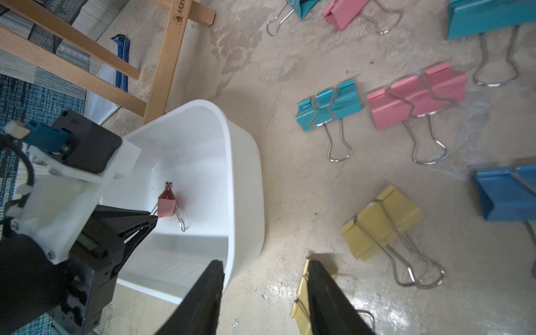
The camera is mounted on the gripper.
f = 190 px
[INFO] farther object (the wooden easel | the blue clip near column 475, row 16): the wooden easel
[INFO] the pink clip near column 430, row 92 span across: 2.9 cm
